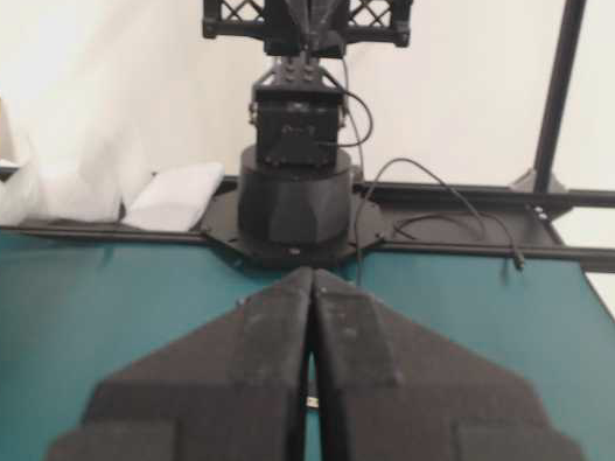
<question>Of the two, the spot at pixel (362, 211) and the spot at pixel (141, 315), which is closest to the camera?
A: the spot at pixel (362, 211) B: the spot at pixel (141, 315)</question>
<answer>B</answer>
<question>Of the two, the spot at pixel (507, 279) and the spot at pixel (124, 170), which is closest to the camera?
A: the spot at pixel (507, 279) B: the spot at pixel (124, 170)</question>
<answer>A</answer>
<question>Compute the depth of the spot at pixel (28, 208) in camera coordinates.
A: 138.5 cm B: 84.1 cm</question>
<answer>B</answer>
<question>Estimate the camera's range to the spot at pixel (23, 207).
A: 184.1 cm B: 83.9 cm</question>
<answer>B</answer>
